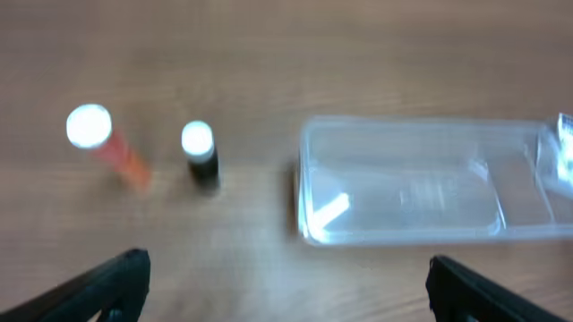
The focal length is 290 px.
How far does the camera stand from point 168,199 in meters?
0.36

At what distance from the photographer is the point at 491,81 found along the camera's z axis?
50.9 cm

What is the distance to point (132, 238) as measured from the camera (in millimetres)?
340

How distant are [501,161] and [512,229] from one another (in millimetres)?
106

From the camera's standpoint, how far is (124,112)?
0.40m

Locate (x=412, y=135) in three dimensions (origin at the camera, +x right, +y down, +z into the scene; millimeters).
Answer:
(190, -41, 445)

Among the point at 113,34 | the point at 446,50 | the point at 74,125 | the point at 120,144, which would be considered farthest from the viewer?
the point at 446,50

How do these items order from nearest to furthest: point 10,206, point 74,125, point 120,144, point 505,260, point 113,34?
1. point 74,125
2. point 120,144
3. point 10,206
4. point 505,260
5. point 113,34

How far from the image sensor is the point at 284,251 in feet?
1.17

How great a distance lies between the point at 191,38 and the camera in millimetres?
458

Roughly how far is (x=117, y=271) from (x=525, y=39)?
75.0 centimetres

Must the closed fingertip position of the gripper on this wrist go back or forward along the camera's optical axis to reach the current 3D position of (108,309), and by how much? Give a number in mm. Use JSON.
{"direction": "back", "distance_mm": 18}

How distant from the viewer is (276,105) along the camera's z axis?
17.04 inches

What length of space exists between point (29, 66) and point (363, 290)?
54.3cm

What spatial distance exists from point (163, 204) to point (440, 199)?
37.4 centimetres

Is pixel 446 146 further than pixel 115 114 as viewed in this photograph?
Yes

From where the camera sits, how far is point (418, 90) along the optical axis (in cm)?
47.9

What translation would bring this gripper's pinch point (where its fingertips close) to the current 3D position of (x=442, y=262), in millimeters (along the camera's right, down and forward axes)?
(48, -3, -8)

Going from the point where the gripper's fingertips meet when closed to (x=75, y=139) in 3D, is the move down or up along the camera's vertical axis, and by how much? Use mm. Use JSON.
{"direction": "up", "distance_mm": 52}

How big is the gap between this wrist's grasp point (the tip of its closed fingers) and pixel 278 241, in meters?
0.27

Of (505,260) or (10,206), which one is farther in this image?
(505,260)

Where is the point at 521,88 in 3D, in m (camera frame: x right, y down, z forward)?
(0.415, -0.130, 0.512)

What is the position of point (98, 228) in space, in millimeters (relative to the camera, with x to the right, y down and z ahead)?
(-223, 78, 339)

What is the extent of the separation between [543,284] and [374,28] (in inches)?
18.31

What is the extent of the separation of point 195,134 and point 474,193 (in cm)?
39.5

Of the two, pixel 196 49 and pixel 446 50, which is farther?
pixel 446 50

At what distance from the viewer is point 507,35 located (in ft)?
1.83
